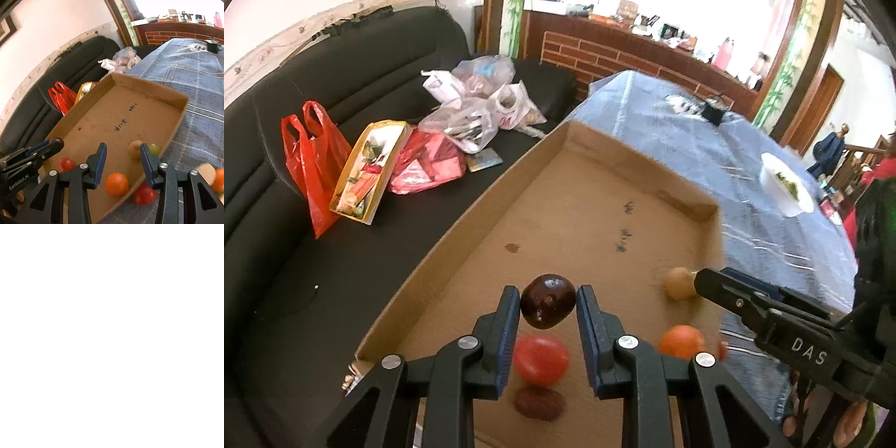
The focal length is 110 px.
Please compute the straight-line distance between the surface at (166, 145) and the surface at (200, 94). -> roughly 15.5 cm
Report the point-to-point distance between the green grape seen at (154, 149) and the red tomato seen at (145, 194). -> roughly 6.4 cm
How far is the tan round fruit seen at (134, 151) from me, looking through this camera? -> roughly 14.1 cm
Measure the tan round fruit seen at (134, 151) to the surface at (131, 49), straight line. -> roughly 100.6 cm
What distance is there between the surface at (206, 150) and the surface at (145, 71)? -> roughly 25.8 cm
